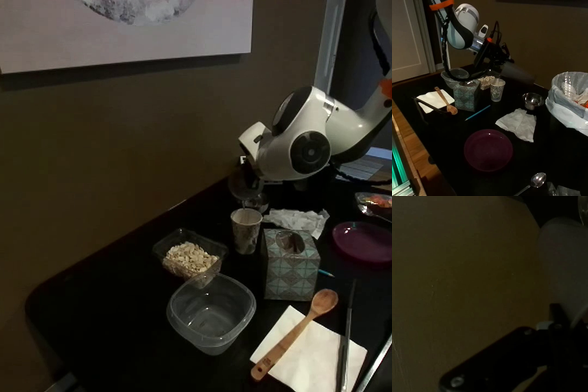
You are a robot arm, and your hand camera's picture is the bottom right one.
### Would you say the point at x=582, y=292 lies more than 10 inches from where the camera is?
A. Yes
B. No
B.

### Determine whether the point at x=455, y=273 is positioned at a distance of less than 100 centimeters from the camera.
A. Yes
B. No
A.

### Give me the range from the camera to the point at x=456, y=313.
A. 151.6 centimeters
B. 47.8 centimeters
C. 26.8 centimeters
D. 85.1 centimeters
B.

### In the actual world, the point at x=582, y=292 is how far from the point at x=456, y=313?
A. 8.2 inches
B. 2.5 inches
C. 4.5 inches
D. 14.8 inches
D.

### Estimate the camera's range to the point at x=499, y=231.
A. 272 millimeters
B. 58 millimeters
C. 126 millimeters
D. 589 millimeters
D.

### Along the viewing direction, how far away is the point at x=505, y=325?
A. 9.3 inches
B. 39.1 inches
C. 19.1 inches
C.

